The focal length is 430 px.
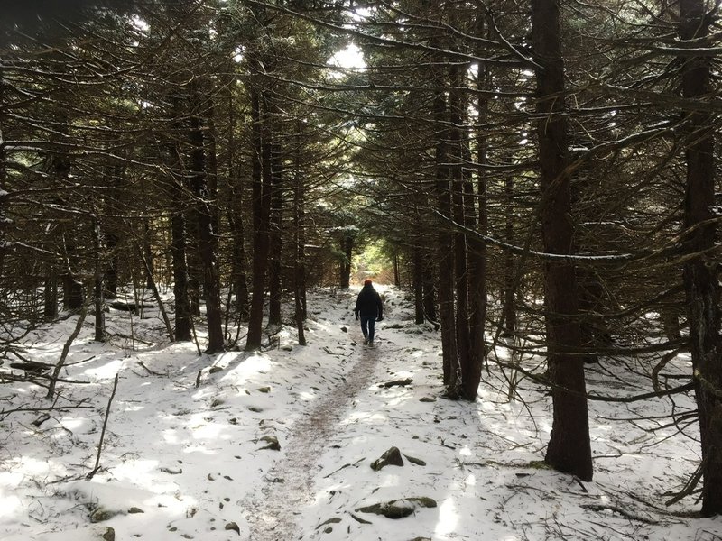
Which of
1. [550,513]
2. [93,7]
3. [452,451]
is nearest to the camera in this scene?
[93,7]

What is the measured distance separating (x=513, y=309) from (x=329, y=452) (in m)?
3.99

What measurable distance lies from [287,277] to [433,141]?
1204 centimetres

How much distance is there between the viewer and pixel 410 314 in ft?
81.5

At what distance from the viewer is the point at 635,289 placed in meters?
5.94

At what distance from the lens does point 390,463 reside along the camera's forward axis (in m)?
5.50

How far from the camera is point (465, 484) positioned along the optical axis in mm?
5234

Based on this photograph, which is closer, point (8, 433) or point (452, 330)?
point (8, 433)

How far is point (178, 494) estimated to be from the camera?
15.6 ft

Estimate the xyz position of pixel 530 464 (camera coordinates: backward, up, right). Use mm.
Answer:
(-5723, -2578, 2243)

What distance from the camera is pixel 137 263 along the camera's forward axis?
11047 mm

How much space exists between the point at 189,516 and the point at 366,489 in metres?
1.90

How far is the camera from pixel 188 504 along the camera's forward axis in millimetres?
4598

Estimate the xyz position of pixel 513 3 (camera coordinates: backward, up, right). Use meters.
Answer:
(-6.35, 3.93, 2.25)

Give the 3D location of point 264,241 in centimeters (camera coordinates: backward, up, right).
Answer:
(-1167, 79, -260)

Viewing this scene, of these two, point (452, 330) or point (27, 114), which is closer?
point (27, 114)

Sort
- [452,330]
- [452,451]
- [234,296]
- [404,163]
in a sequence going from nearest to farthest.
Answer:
[452,451], [404,163], [452,330], [234,296]

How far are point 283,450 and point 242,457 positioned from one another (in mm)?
718

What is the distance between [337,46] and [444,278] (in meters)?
5.13

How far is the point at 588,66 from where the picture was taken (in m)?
6.39

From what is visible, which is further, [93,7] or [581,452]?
[581,452]

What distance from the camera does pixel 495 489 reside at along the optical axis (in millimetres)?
5129

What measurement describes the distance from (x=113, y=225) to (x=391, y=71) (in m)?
4.56
